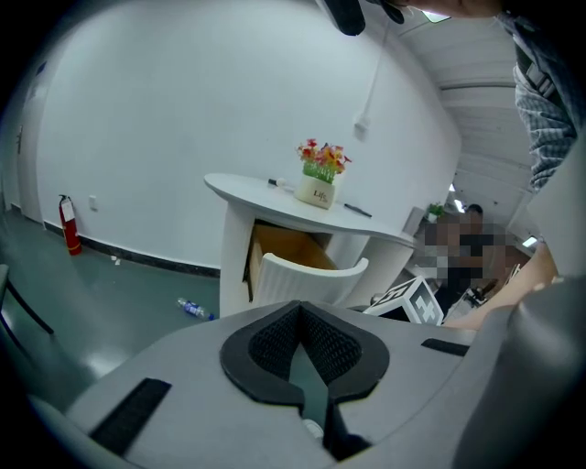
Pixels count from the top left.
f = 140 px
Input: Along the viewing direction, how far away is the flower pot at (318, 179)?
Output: Approximately 0.382 m.
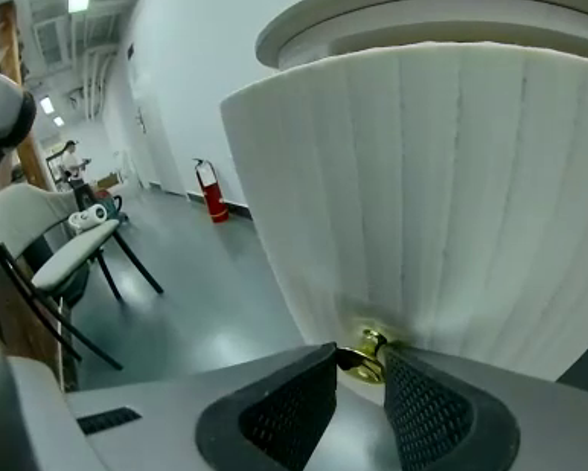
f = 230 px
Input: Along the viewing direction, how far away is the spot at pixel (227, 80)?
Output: Approximately 1.159 m.
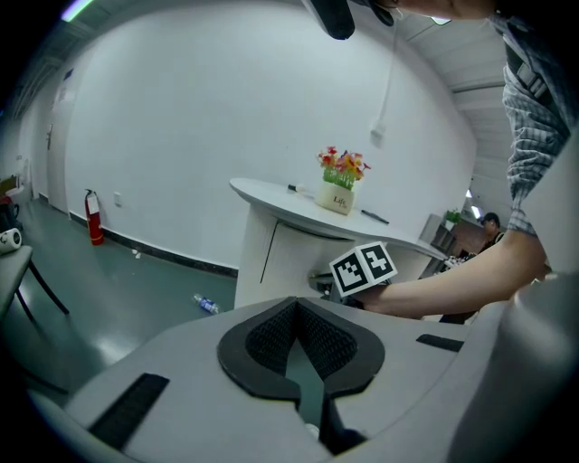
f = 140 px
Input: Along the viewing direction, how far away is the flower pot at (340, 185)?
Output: Approximately 0.383 m.
